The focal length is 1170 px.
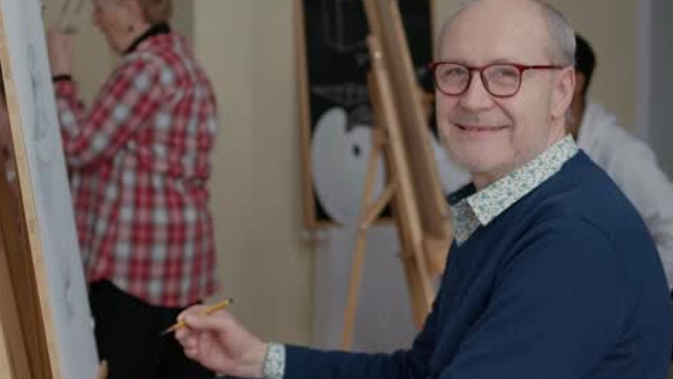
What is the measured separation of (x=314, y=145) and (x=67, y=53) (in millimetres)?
1437

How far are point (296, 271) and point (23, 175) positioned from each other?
2722 mm

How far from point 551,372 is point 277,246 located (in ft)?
9.17

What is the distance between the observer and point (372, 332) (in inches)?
134

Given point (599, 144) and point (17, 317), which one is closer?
point (17, 317)

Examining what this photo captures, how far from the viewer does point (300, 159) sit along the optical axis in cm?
414

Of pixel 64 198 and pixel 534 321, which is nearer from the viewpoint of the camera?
pixel 534 321

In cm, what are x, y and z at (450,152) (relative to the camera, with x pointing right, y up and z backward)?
(16, 5, -159)

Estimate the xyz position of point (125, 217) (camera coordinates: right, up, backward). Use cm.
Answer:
(-49, -7, -271)

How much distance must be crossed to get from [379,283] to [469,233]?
1.88 metres

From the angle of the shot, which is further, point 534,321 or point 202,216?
point 202,216

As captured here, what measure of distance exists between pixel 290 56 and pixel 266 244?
0.67 m

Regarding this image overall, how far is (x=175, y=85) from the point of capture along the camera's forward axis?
2.70m

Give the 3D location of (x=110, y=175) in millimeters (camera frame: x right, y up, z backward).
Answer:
(-532, 33, -2732)

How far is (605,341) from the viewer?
1.35 metres

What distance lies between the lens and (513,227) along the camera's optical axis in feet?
4.75

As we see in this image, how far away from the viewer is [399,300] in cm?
338

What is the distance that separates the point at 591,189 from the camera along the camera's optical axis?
1.44 meters

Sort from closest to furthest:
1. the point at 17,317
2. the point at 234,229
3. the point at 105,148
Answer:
1. the point at 17,317
2. the point at 105,148
3. the point at 234,229

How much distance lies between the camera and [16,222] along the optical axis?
1786 mm

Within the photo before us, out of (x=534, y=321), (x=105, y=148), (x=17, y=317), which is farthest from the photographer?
(x=105, y=148)

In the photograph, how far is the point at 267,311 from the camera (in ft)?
13.5

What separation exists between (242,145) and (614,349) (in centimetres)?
265
